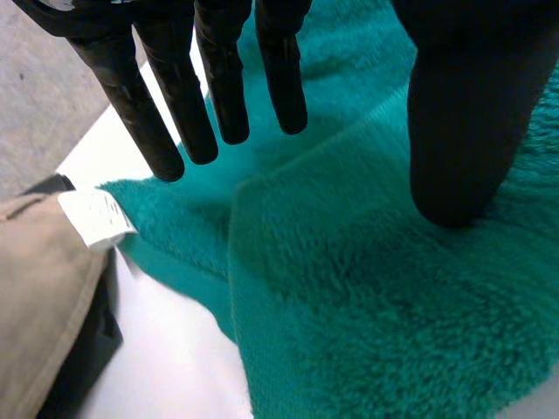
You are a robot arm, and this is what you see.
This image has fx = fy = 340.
farther from camera (pixel column 97, row 250 vs pixel column 16, row 186) = Pixel column 16, row 186
farther from camera (pixel column 72, row 171 vs pixel column 23, row 207) = Pixel column 72, row 171
farther from camera (pixel column 58, row 166 vs pixel column 13, row 220) = Pixel column 58, row 166
pixel column 73, row 99 depth (from camera) = 48.9 centimetres
